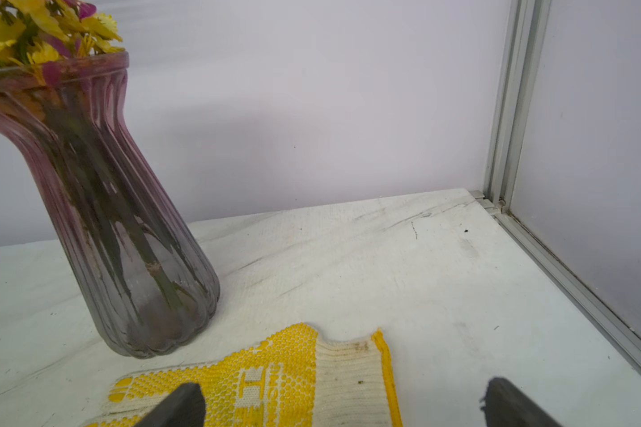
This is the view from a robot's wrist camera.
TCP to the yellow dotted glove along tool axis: 8.5 centimetres
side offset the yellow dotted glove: left 3.2 centimetres
